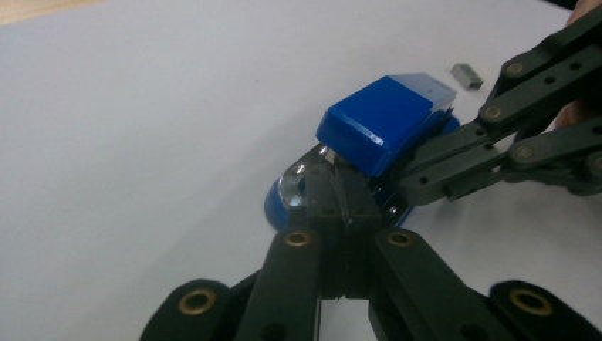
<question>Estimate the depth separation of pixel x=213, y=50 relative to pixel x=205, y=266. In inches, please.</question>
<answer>My estimate is 3.6 inches.</answer>
